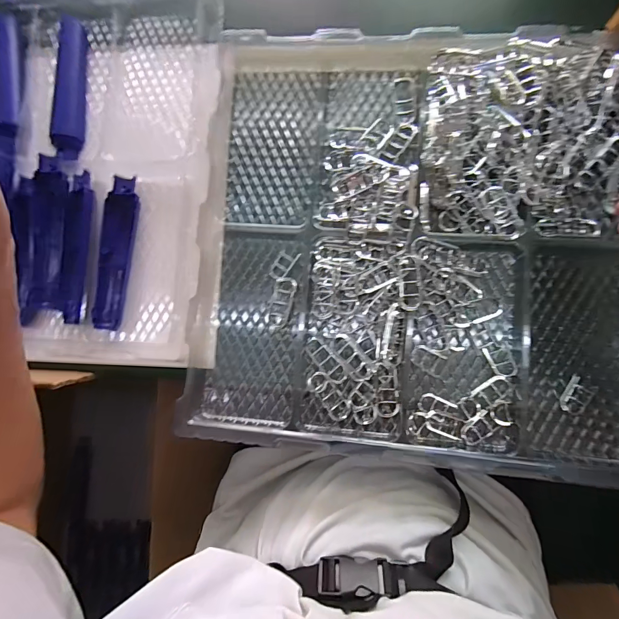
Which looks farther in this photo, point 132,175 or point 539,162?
point 132,175

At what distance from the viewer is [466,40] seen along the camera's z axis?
14.59 inches

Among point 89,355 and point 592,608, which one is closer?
point 89,355

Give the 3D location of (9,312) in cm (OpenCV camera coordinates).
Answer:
(-22.4, 0.2, 27.3)

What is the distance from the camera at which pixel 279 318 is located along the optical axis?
1.243 ft

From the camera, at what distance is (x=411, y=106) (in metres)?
0.390

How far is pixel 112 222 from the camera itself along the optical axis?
0.407 meters

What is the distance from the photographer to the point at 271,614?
0.278 m

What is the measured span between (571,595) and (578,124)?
0.982 m

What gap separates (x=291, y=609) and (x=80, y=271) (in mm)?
384

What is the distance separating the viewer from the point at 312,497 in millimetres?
376

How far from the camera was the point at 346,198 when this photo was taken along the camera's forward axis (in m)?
0.373

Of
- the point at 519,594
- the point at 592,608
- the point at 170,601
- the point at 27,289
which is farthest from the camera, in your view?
the point at 592,608

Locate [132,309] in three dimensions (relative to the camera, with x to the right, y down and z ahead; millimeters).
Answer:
(-196, 0, 404)

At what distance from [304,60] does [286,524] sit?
499 millimetres

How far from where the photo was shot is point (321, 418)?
36.8 centimetres

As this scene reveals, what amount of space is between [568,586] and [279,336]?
951 mm

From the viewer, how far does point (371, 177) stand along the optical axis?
14.25 inches

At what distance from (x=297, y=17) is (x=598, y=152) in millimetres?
813

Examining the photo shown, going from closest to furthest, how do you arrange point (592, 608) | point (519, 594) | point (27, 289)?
1. point (519, 594)
2. point (27, 289)
3. point (592, 608)

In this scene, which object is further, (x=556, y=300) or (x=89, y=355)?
(x=89, y=355)

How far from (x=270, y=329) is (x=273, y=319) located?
11 mm

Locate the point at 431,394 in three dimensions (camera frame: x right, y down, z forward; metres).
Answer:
(0.118, 0.082, 0.351)
